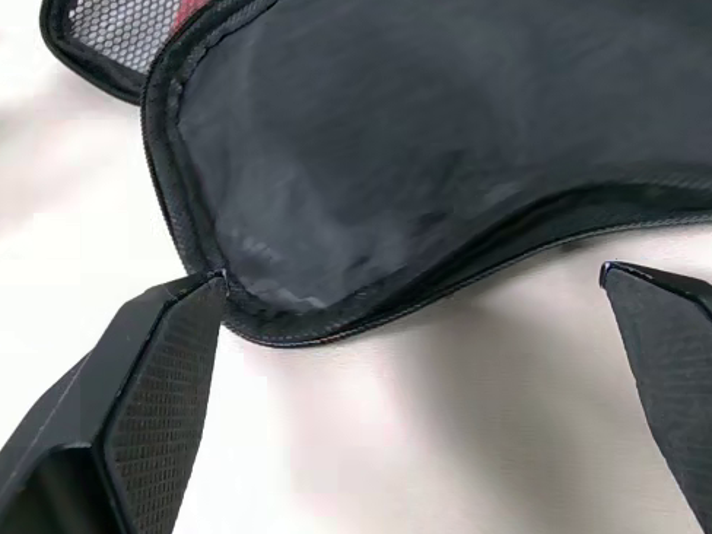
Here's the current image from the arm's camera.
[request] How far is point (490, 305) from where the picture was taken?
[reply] 137mm
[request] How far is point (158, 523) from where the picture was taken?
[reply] 72mm
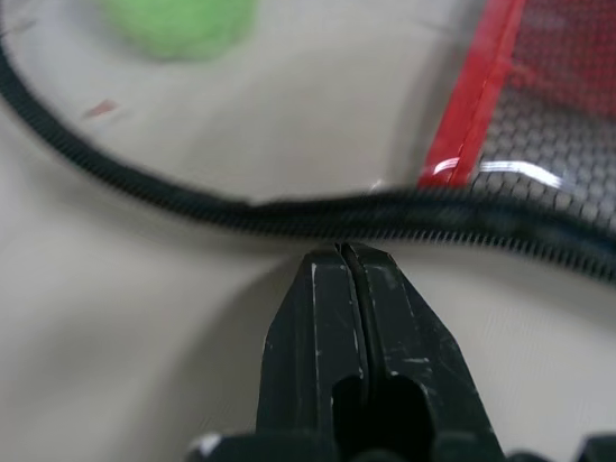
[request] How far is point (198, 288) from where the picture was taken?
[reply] 96mm
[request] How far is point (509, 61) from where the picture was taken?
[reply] 118mm
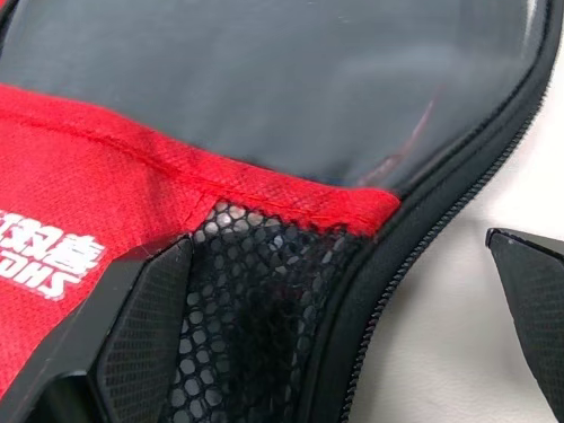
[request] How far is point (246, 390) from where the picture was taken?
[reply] 87mm
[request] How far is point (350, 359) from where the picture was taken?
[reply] 90mm
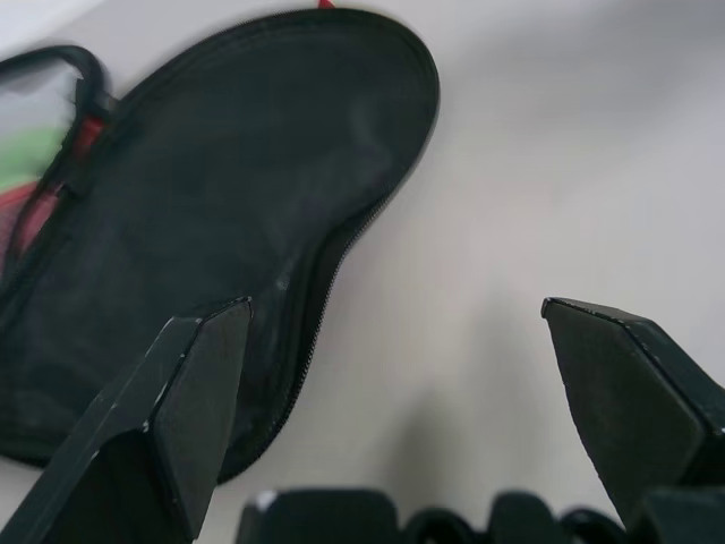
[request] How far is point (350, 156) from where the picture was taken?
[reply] 208mm
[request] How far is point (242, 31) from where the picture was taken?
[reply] 291mm
